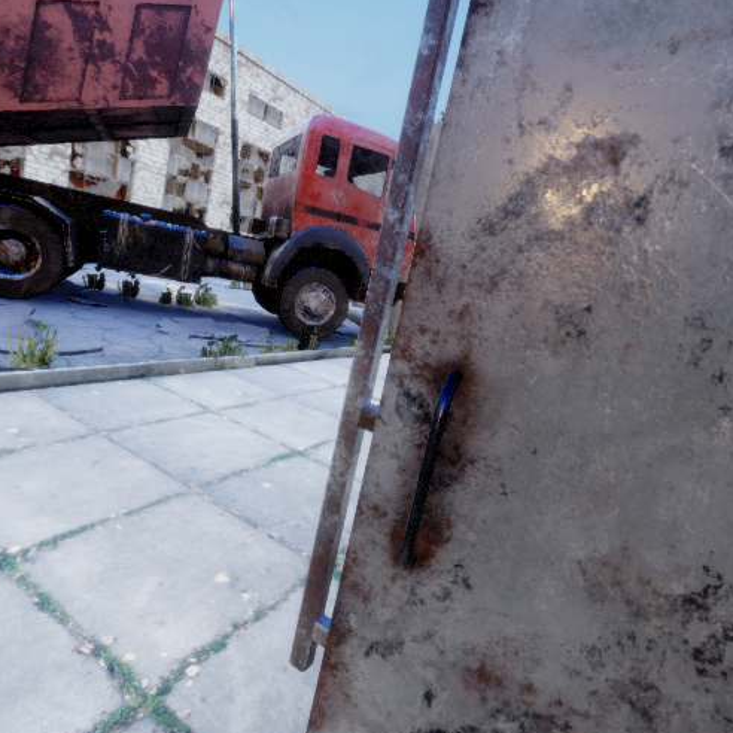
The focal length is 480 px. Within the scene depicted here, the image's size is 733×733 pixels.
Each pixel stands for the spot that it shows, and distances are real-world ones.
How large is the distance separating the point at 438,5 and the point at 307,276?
6891mm

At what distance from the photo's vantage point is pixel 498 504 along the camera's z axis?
3.15 feet

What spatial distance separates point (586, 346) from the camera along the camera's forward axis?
2.83 ft

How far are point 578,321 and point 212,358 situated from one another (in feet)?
16.8

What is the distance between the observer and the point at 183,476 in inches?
123

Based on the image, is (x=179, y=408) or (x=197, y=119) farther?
(x=197, y=119)

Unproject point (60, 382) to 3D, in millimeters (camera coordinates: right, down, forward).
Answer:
(-2589, 125, 4137)

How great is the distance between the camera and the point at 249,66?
26.2m

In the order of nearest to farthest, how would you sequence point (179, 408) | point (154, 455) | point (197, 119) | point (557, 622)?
point (557, 622), point (154, 455), point (179, 408), point (197, 119)

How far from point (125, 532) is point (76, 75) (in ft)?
21.0

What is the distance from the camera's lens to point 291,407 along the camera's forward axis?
487 cm

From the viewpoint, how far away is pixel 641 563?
876 millimetres

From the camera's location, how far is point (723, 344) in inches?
30.9

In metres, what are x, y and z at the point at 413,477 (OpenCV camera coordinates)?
(0.10, 0.23, 1.02)

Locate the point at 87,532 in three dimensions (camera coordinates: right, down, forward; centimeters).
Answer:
(-137, 81, 242)

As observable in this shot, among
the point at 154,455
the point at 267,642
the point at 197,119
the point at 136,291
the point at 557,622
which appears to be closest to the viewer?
the point at 557,622

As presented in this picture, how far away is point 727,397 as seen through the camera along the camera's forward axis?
0.79 m

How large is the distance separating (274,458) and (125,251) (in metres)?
4.81

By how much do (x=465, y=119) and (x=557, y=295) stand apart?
38 centimetres

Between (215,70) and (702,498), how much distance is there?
29718 mm

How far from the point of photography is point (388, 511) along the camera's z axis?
1.05 metres

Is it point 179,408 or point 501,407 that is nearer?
point 501,407

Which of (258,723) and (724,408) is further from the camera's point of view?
(258,723)
